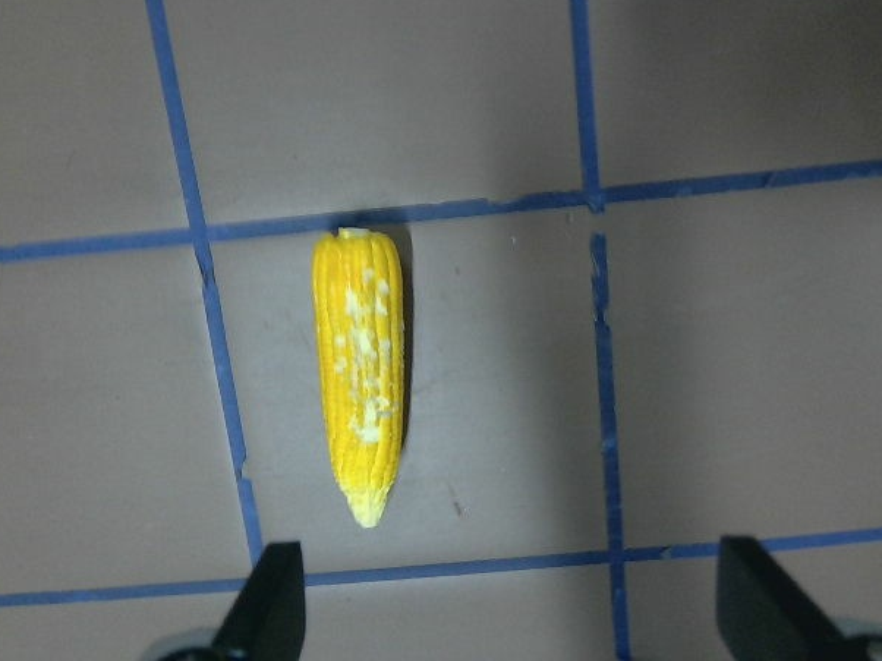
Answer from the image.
Your fingertips get to the corn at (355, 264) if you move the hand 7 centimetres to the left, 6 centimetres up and 21 centimetres forward.
